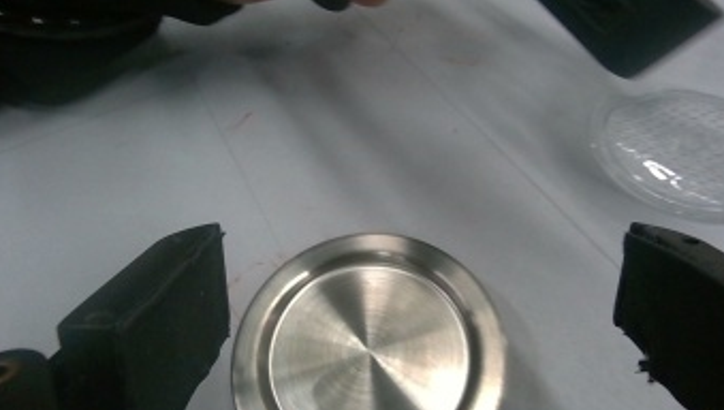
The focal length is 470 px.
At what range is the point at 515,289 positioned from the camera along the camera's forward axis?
14.5 centimetres

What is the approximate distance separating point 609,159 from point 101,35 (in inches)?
8.27

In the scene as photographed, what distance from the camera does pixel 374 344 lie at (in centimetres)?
12.0

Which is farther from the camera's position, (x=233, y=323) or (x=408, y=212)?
(x=408, y=212)

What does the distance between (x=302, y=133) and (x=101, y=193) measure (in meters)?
0.082

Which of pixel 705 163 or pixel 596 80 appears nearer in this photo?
pixel 705 163

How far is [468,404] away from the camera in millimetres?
109

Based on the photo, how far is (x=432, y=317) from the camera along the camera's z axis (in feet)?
0.404

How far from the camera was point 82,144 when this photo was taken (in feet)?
0.662

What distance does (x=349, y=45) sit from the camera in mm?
230

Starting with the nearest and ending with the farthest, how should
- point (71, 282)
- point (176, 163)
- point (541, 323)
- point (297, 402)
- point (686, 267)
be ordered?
point (686, 267) < point (297, 402) < point (541, 323) < point (71, 282) < point (176, 163)

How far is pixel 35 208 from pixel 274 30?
0.135 metres

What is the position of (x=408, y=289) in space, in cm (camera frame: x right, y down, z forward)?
(1.3, 2.4, 12.9)

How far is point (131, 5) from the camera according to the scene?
0.185 metres

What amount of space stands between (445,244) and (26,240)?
0.152 meters

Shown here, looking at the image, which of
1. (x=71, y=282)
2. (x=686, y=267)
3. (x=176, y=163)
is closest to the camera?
(x=686, y=267)

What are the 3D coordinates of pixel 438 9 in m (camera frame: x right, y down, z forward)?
(0.041, -0.102, 0.244)

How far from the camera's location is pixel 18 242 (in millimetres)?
173

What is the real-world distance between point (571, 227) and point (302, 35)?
160mm

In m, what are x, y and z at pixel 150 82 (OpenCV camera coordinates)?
(-0.099, -0.058, 0.223)

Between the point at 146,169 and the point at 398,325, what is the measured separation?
0.126m

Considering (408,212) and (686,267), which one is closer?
(686,267)

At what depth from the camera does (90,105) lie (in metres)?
0.216
